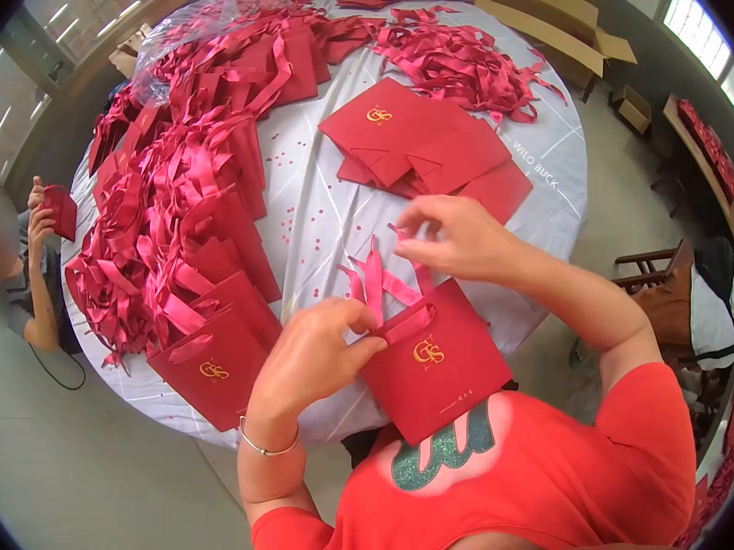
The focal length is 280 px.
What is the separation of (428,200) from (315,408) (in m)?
0.252

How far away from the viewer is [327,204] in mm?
354

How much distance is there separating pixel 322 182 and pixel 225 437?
0.368m

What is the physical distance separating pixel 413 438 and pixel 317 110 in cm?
49.6

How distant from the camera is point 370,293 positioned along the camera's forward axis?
1.021 feet

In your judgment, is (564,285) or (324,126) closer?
(564,285)

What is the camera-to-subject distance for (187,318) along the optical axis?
0.234 m

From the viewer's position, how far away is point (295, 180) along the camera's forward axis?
372mm

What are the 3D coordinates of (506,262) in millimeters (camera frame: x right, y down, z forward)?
(119, -11, 219)

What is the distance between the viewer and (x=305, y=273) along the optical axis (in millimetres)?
333

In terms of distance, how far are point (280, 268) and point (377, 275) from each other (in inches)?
4.62

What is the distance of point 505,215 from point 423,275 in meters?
0.147

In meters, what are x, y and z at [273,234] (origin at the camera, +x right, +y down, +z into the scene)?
(-0.120, -0.052, 0.348)

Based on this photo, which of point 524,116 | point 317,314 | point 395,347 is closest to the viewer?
point 317,314

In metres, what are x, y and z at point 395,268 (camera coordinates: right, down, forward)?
(0.033, -0.007, 0.333)

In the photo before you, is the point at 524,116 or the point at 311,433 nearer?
the point at 311,433

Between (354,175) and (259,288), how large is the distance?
18.7 centimetres

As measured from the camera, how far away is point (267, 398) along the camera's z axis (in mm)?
197

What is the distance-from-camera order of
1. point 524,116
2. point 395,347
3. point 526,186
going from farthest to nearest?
point 524,116, point 526,186, point 395,347

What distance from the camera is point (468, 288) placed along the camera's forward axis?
0.323m

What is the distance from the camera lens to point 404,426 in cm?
27.2

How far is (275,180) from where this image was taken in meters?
0.373
